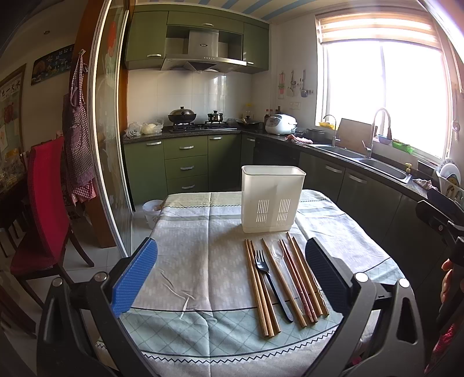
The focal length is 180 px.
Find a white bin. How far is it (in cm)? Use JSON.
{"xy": [271, 190], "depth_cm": 39.2}
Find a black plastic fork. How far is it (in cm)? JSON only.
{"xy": [260, 262], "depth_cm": 34.4}
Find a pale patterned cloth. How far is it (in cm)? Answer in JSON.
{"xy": [192, 320], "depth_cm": 22.4}
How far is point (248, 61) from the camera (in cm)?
179.5
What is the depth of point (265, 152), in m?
1.628
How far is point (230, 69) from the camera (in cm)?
193.3
